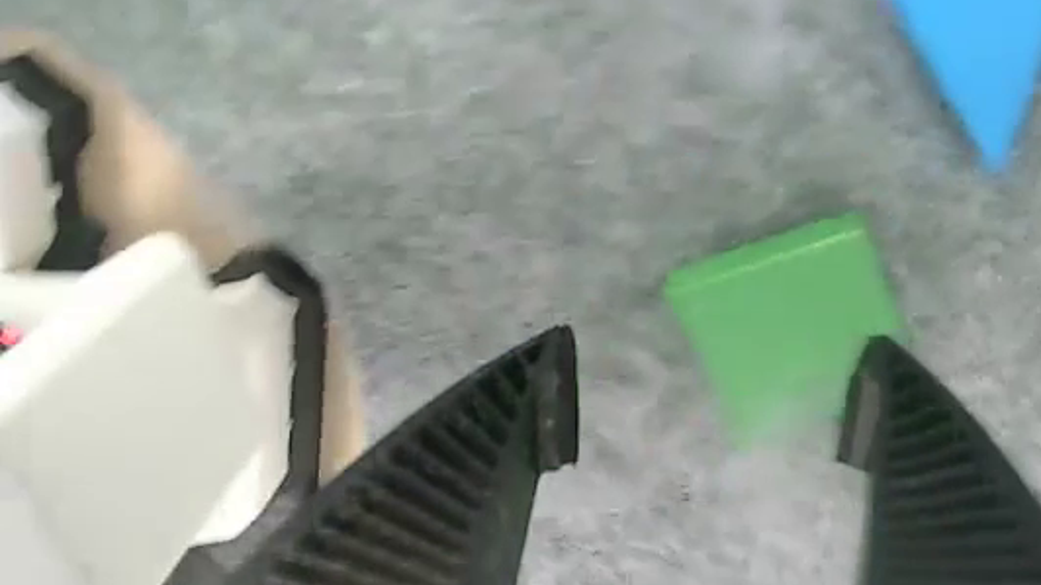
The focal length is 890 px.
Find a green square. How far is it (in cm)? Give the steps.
Position in the image: (779, 312)
Opposite edges: (702, 362), (892, 294)
Size in the image = √((892 − 702)² + (362 − 294)²) = 202 px
True size ≈ 3.5 cm
Depth = focal length × true size ÷ size in the image = 890 × 3.5 ÷ 202 = 15.4 cm
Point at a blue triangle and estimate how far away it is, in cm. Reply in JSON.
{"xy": [981, 2], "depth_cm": 12.9}
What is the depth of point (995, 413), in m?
0.17
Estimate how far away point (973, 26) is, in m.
0.13
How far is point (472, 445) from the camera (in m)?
0.10
